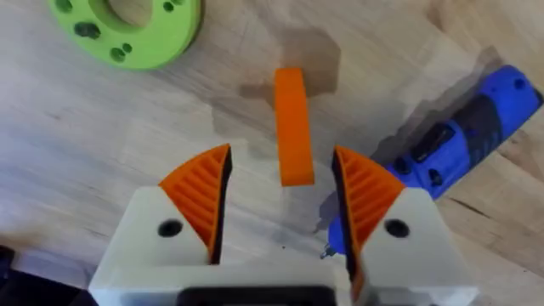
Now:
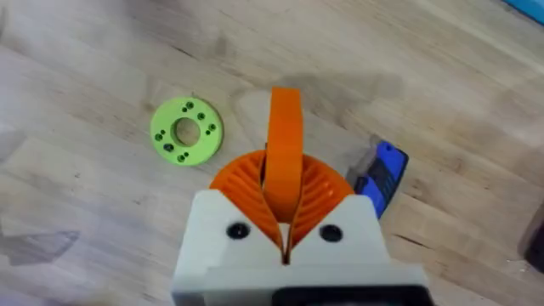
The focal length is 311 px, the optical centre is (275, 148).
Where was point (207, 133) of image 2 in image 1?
[168, 7]
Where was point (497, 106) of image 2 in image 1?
out of view
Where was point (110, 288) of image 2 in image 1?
[42, 221]
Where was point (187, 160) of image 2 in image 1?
[130, 59]
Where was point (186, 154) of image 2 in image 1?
[127, 47]
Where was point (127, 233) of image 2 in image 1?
[49, 159]
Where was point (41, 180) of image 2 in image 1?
out of view
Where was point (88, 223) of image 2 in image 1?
out of view
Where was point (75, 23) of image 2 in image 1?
out of view
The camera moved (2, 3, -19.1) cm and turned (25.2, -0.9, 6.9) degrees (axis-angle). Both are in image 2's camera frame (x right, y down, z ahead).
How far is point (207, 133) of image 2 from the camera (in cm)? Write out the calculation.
Match in image 1: (168, 7)
Lens distortion: small
Without the rotation = (168, 7) rotated by (-25.2, 0.9, -6.9) degrees = (175, 164)
Parallax in x = 175 - 207 = -32 px
Pixels from centre = 175 - 275 = -100 px
Depth = (focal length × move right - pixels from centre × move ahead) / parallax = (311 × 2 - (-100) × (-19.1)) / (-32) = (622 - 1910) / (-32) = -1288 / (-32) = 40.2 cm
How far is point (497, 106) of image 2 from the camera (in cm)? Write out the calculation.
Match in image 1: out of view, so can't triangulate
Estimated depth ≈ 43.1 cm
